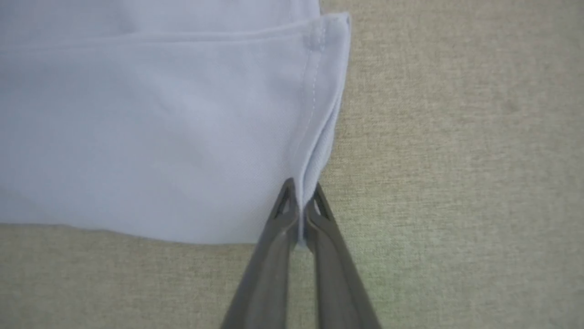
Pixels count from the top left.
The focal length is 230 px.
Where along the depth axis is the surface at (366,180), counting from the camera? A rough figure will do.
11 centimeters
The surface at (524,204) or the surface at (336,262): which one is nearer the camera?
the surface at (336,262)
Estimate the true distance between the surface at (41,92) and the surface at (366,180). A rough figure will do.
18 centimeters
